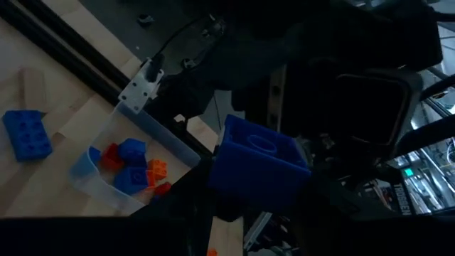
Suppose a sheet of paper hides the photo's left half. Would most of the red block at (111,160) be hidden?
Yes.
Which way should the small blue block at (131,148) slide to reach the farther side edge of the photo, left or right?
Right.
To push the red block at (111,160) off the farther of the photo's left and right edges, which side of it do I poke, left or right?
Left.
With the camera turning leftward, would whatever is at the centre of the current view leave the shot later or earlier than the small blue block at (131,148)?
Earlier.
